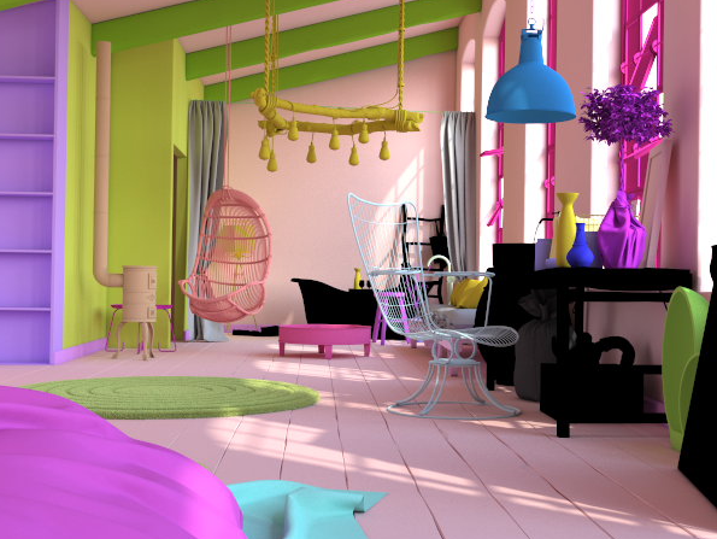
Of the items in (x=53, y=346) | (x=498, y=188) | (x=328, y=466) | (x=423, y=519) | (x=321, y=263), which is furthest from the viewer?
(x=321, y=263)

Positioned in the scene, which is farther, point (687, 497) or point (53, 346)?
point (53, 346)

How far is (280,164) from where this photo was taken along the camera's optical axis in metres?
14.3

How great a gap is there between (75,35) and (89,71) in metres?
0.64

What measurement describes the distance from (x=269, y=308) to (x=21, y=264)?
555cm

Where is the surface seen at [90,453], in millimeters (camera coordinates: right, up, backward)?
(-609, -420, -2455)

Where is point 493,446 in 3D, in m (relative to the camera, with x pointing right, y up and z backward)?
(0.61, -0.79, -4.77)

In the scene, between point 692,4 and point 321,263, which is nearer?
point 692,4

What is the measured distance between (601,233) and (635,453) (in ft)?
3.97

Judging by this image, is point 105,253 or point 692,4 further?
point 105,253

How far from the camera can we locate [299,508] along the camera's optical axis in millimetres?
3303

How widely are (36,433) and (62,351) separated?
6.85 m

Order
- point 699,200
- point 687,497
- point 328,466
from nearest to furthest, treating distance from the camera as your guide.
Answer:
point 687,497, point 328,466, point 699,200

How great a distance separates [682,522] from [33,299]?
6.82m

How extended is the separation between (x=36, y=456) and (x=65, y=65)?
7.47 metres

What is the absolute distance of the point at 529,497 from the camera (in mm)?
3677

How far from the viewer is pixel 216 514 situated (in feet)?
7.85

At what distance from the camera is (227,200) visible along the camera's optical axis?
420 inches

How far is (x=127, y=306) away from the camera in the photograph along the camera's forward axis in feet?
31.1

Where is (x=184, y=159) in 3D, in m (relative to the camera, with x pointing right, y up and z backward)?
(-1.99, 1.26, -12.34)

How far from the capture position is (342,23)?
1213 cm

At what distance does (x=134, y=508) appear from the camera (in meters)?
2.10

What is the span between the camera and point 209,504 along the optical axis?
8.00 feet
